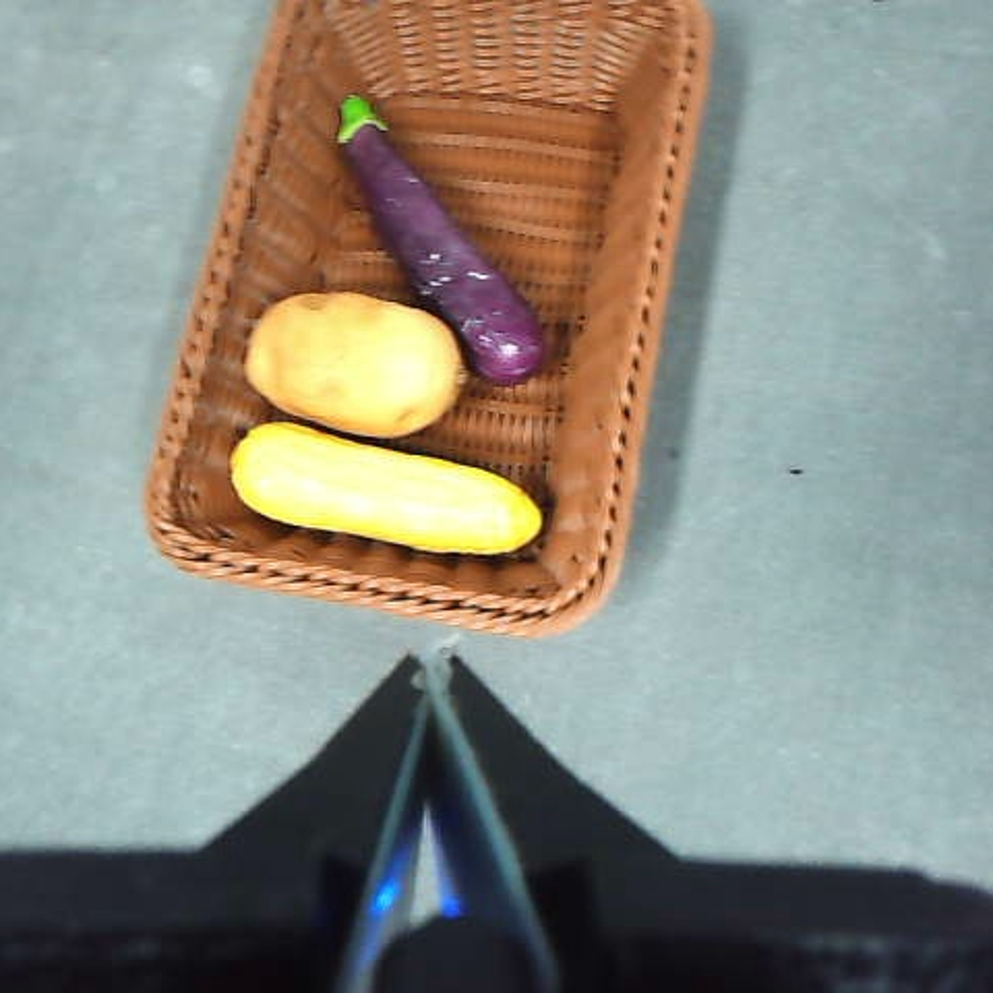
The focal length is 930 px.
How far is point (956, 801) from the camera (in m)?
0.38
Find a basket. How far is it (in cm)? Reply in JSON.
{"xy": [547, 114], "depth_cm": 45.5}
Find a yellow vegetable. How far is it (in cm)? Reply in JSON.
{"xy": [305, 476], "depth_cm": 38.1}
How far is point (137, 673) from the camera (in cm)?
42.7
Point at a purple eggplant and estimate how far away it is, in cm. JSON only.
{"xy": [460, 284], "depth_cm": 39.2}
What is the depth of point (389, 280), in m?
0.44
